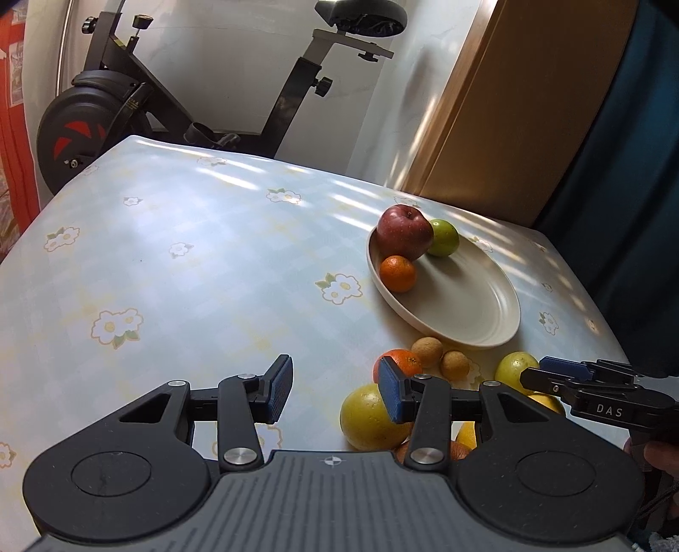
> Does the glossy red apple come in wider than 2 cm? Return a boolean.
true
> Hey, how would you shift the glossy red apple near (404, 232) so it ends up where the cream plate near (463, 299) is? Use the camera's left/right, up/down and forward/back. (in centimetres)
right 7.8, down 6.9, forward 3.3
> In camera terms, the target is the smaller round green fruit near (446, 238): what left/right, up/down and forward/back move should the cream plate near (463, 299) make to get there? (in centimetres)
left 1.3, up 7.3, forward 2.0
